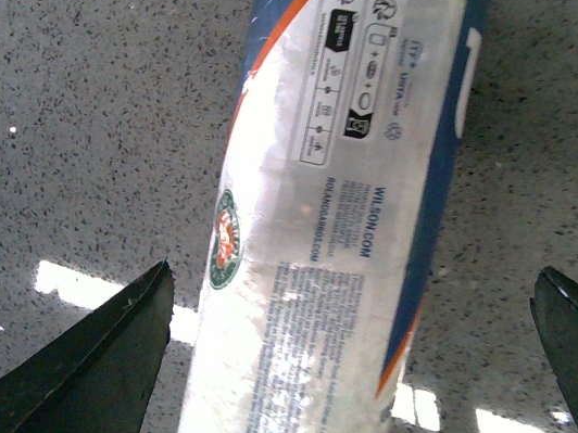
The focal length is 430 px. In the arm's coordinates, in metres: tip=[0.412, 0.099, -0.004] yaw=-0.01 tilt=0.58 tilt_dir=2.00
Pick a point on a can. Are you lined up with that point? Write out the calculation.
Can: pixel (371, 1)
Where the gripper would land: (356, 262)
Gap right in the picture ≈ 0.003 m
Gap up in the picture ≈ 0.068 m
Picture right, in the arm's axes = (cos(yaw), sin(yaw)) = (cos(-0.01), sin(-0.01)) = (1.000, -0.010)
Picture up, in the arm's axes = (-sin(yaw), cos(yaw)) = (0.010, 1.000)
Move = gap right × picture right + gap up × picture up = 0.003 × (1.000, -0.010) + 0.068 × (0.010, 1.000) = (0.004, 0.068) m
New position = tip + move = (0.412, 0.099) + (0.004, 0.068) = (0.416, 0.167) m
Distance to move = √(0.004² + 0.068²) = 0.068 m
Lined up (within 0.02 m)? 0.068 ≥ 0.02, so no
